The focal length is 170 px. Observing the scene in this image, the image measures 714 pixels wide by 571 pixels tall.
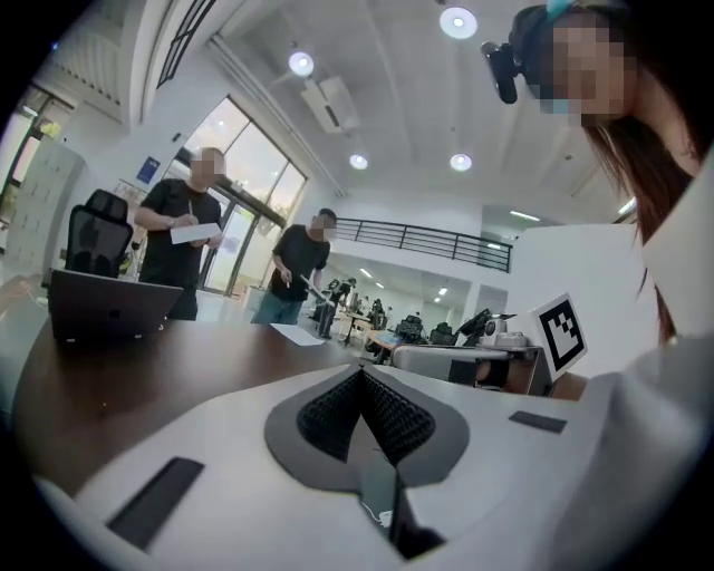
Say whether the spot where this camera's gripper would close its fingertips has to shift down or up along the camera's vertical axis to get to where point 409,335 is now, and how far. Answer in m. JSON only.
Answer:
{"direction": "down", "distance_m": 0.482}

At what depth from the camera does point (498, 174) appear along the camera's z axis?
3.480 meters

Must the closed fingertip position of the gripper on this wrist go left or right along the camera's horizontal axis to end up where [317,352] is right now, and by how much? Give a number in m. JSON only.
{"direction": "left", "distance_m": 0.216}

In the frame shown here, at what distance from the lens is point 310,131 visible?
3.635 meters

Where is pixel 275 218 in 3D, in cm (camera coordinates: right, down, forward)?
(-232.5, -183.4, 423.2)

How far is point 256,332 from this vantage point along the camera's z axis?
0.723m

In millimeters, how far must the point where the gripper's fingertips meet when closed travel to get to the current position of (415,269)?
4531

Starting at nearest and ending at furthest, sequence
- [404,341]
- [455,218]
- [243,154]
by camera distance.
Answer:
[404,341] < [243,154] < [455,218]

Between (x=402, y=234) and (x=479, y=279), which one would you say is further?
(x=402, y=234)

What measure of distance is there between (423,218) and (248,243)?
486.1cm

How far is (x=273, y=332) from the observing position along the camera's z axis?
830 mm

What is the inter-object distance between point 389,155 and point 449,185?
6.770 feet

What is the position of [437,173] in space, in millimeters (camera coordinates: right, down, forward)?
(2388, -3344, 4288)

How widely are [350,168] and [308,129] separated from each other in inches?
77.26

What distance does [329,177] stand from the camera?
4.840 metres

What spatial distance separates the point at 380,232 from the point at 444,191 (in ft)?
8.037

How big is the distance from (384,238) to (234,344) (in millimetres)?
4765

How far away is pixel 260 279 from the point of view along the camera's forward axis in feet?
14.268

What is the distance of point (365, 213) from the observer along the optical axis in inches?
206.72

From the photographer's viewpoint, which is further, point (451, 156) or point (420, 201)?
point (420, 201)

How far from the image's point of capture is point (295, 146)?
3.785 m

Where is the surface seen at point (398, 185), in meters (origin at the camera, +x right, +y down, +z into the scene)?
(1.368, -3.362, 5.206)

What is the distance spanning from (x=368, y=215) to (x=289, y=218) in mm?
2459

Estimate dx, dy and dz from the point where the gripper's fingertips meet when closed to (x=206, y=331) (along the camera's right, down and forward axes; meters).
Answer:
(-0.595, 0.133, 0.400)

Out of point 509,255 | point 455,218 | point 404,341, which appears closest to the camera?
point 404,341

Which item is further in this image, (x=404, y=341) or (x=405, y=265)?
(x=405, y=265)

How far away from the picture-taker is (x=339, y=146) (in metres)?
4.369
